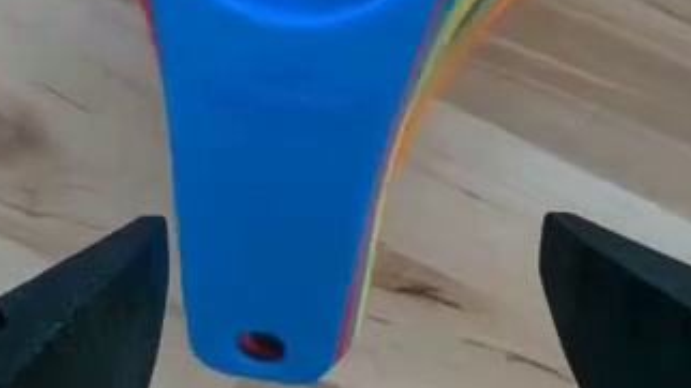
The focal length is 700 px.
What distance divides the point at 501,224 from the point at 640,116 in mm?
46

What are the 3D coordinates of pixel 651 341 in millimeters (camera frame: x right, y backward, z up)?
(34, -83, -16)

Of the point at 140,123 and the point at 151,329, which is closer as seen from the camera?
the point at 151,329

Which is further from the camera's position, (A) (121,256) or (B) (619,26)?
(B) (619,26)

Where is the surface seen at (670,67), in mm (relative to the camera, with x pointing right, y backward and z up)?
(83, -181, 33)

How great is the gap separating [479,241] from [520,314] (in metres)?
0.026

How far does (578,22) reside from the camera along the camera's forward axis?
0.178 meters

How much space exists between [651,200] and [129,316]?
0.153m

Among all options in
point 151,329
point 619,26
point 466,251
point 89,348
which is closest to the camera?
point 89,348

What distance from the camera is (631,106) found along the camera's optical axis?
185 mm

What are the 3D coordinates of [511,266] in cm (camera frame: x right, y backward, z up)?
(4.6, -20.3, -2.0)

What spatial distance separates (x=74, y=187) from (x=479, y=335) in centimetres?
12.7

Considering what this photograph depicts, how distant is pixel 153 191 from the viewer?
20.0cm

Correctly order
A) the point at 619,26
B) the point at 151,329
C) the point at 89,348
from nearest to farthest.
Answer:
the point at 89,348 < the point at 151,329 < the point at 619,26

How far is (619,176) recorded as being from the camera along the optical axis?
19.2 cm

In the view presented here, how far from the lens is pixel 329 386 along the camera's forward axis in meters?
0.219

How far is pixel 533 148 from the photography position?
19.0 centimetres

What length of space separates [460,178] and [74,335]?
0.138 m

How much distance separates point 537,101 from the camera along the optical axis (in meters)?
0.186

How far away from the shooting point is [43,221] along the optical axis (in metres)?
0.205

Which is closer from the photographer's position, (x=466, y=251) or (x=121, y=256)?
(x=121, y=256)

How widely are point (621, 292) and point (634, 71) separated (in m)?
0.112

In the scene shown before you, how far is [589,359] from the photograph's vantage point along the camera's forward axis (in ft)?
0.319
